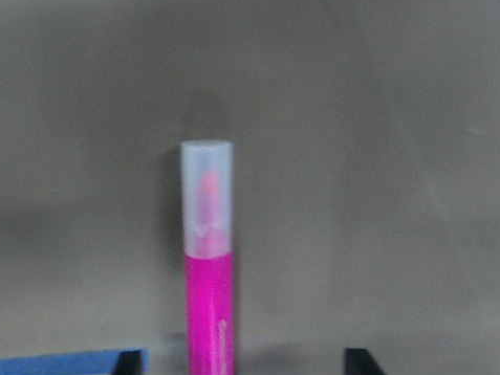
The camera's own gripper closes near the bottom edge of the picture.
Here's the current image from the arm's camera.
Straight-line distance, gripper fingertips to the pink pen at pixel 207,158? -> 7.1 centimeters.
